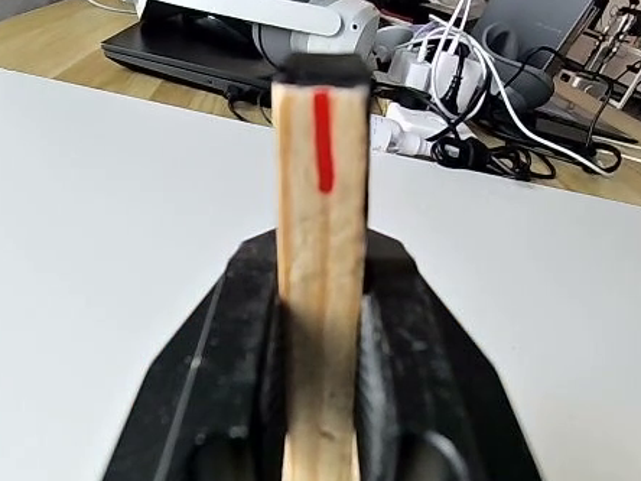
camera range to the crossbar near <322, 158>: 6cm
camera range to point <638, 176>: 52cm
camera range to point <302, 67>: 6cm
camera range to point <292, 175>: 6cm
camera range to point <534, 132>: 55cm
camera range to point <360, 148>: 6cm
